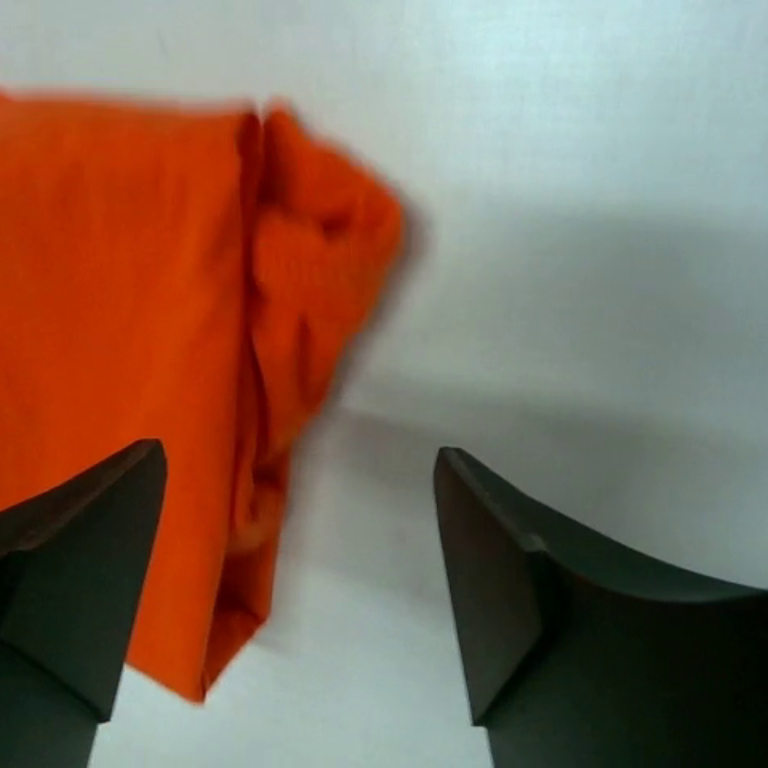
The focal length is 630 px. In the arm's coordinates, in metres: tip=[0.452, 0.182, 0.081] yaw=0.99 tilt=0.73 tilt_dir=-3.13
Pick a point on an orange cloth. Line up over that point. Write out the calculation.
Orange cloth: at (58, 279)
Going straight down, the gripper lands at: (389, 394)
Gap right in the image ≈ -0.102 m
Gap up in the image ≈ 0.035 m
Image right, in the arm's axes = (cos(yaw), sin(yaw)) = (cos(0.99), sin(0.99)) = (0.549, 0.836)
Image up, in the arm's axes = (-sin(yaw), cos(yaw)) = (-0.836, 0.549)
Move = gap right * image right + gap up * image up = -0.102 * (0.549, 0.836) + 0.035 * (-0.836, 0.549) = (-0.085, -0.066) m
Goal = tip + move = (0.452, 0.182) + (-0.085, -0.066) = (0.367, 0.116) m
Distance to move = sqrt((-0.085)^2 + (-0.066)^2) = 0.108 m
Lined up already (within 0.02 m)? 0.108 >= 0.02, so no
